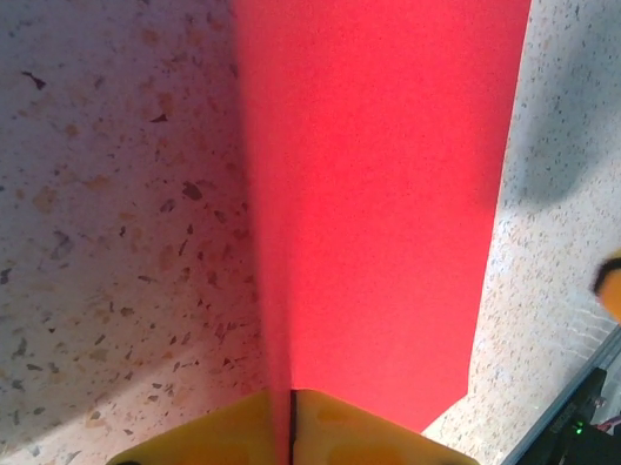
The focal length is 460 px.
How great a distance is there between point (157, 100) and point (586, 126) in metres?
0.238

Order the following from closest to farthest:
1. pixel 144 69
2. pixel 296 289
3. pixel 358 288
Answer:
1. pixel 144 69
2. pixel 296 289
3. pixel 358 288

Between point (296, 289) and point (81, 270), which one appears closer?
point (81, 270)

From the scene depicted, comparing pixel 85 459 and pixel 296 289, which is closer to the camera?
pixel 85 459

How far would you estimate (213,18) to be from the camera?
0.087 metres

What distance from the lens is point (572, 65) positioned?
8.32 inches

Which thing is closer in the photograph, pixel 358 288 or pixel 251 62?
pixel 251 62

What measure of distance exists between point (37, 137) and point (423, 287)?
0.139 meters

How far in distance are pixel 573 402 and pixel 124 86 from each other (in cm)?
47.7

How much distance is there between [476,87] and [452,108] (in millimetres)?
15

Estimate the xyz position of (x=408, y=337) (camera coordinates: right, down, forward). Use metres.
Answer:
(0.038, 0.041, 0.177)

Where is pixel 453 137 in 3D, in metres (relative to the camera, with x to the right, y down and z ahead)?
(0.048, -0.032, 0.160)

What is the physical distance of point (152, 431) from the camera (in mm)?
103

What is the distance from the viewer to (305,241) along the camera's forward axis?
0.122m

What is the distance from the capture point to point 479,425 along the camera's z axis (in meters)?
0.270

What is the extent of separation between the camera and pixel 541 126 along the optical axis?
0.677ft

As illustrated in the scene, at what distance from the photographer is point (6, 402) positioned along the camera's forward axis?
0.257 ft

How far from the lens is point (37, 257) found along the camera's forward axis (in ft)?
0.248

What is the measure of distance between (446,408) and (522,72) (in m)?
0.155

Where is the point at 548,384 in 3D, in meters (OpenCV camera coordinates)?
(0.184, 0.118, 0.359)

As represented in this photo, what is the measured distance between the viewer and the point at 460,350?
21.6 centimetres

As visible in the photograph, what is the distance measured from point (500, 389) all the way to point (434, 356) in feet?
0.355

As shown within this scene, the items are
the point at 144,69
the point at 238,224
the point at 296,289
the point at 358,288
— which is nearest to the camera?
the point at 144,69
